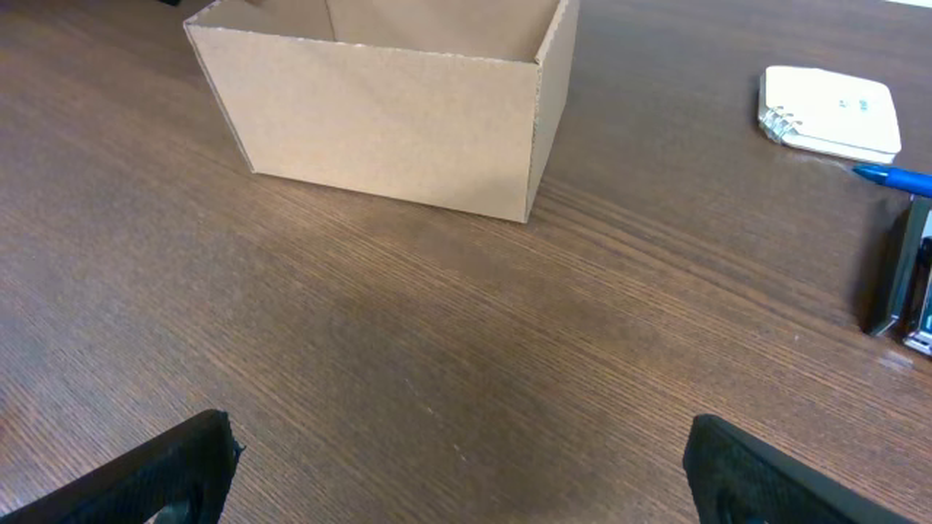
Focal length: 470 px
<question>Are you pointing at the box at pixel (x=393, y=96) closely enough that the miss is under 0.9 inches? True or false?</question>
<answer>False</answer>
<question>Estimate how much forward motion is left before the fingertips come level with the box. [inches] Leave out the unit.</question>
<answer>7.0</answer>
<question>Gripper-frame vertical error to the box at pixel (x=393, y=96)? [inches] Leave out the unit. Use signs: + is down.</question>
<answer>-1.9</answer>
